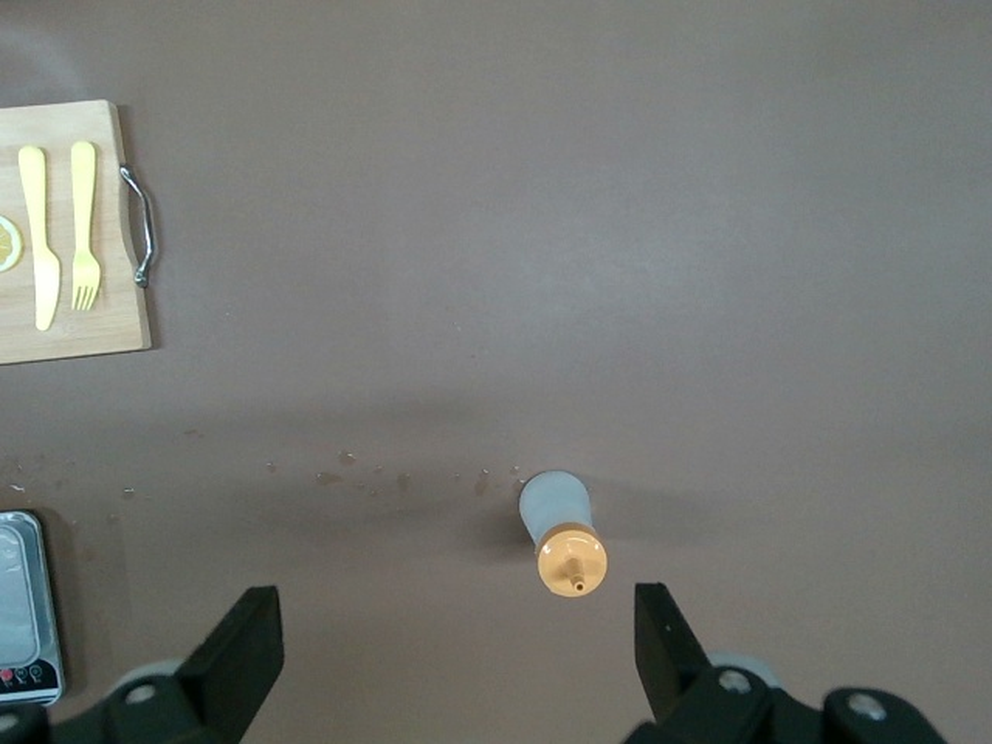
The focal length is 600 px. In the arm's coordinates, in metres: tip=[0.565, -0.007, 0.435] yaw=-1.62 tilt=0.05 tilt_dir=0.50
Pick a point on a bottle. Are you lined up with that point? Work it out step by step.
Bottle: at (558, 529)
Where the gripper would land: (496, 401)
Offset right in the picture ≈ 0.051 m
Offset up in the picture ≈ -0.086 m
Picture right, in the arm's axes = (cos(yaw), sin(yaw)) = (cos(-1.62), sin(-1.62)) = (-0.049, -0.999)
Picture up, in the arm's axes = (-sin(yaw), cos(yaw)) = (0.999, -0.049)
Move = offset right × picture right + offset up × picture up = 0.051 × (-0.049, -0.999) + (-0.086) × (0.999, -0.049) = (-0.088, -0.047) m
New position = tip + move = (0.565, -0.007) + (-0.088, -0.047) = (0.477, -0.054) m
Length of the move = √((-0.088)² + (-0.047)²) = 0.100 m
Lined up (within 0.02 m)? 0.100 ≥ 0.02, so no
